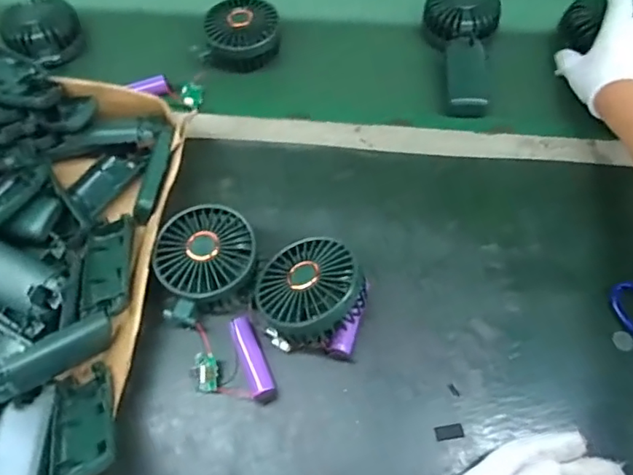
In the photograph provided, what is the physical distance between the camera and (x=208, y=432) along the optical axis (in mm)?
430

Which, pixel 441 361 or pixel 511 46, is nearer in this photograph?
pixel 441 361

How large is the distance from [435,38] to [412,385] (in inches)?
15.40

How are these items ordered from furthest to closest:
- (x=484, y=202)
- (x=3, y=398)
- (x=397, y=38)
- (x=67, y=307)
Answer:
1. (x=397, y=38)
2. (x=484, y=202)
3. (x=67, y=307)
4. (x=3, y=398)

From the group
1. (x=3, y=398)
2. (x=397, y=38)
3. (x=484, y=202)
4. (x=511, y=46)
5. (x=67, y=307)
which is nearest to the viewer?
(x=3, y=398)

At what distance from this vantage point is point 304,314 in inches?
16.22

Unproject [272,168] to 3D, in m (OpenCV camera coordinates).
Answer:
(-0.042, -0.066, 0.520)

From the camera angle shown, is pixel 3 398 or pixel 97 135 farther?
pixel 97 135

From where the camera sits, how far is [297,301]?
42.0 centimetres

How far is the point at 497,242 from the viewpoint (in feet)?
1.623

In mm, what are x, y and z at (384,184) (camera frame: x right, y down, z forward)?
(66, -51, 522)

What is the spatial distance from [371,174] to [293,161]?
0.252 ft

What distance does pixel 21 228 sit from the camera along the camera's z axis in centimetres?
47.8

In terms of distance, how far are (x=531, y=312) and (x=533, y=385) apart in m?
0.060

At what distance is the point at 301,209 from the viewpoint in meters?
0.511

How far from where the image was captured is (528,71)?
630 millimetres

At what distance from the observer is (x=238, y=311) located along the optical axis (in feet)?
1.576

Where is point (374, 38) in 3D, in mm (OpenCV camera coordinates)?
(63, -215, 583)

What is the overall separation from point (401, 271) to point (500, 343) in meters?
0.104

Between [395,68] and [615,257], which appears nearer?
[615,257]

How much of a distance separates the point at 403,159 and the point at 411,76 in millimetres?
103

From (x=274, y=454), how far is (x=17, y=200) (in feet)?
1.018

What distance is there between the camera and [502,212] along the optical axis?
20.12 inches
